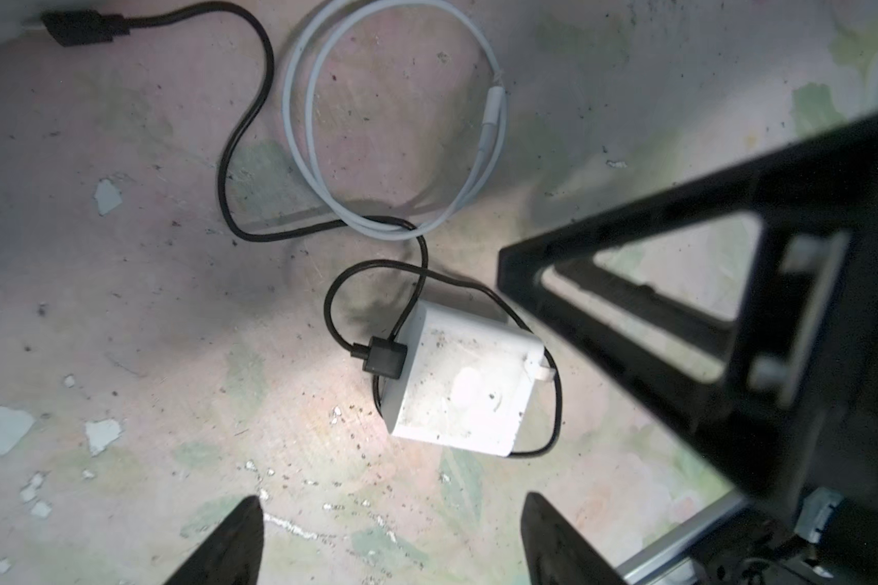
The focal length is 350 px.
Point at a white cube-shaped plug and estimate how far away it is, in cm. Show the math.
Location: (456, 399)
Endpoints: (445, 444), (482, 318)
Size in the image = sqrt((482 - 445)**2 + (444 - 318)**2) = 131 px
Real size ~ 5.1 cm
Depth = focal length * real size / size in the image = 350 * 5.1 / 131 = 13.6 cm
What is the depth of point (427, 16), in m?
0.140
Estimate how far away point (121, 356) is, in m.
0.140
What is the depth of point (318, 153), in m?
0.141
